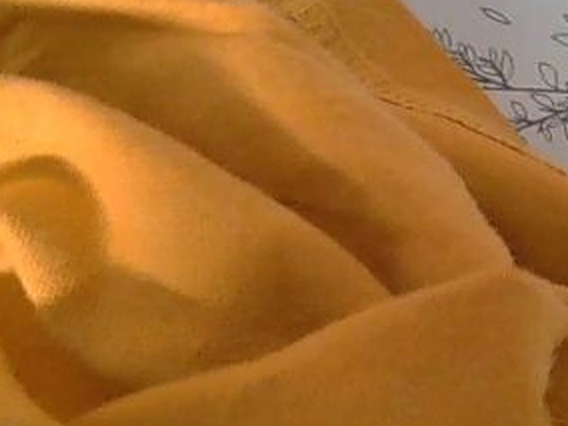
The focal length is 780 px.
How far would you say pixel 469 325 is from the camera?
74mm

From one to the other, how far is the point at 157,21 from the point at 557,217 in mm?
70

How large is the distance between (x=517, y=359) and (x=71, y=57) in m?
0.090

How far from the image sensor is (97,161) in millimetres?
95

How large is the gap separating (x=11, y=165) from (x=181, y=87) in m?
0.030

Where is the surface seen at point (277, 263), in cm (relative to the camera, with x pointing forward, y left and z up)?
(8.9, 0.1, -0.6)

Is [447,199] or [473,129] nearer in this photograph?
[447,199]

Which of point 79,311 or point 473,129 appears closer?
point 79,311

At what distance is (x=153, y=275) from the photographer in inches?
3.53

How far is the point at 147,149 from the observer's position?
95 millimetres

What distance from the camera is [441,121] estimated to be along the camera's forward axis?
5.09 inches

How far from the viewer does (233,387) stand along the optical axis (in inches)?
2.97

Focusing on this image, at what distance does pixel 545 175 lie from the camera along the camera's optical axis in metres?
0.124

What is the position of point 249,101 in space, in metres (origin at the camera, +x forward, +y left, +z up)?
(0.112, 0.005, 0.016)

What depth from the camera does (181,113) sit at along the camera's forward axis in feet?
0.387

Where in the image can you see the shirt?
(253, 353)

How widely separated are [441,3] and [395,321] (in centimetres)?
8.8
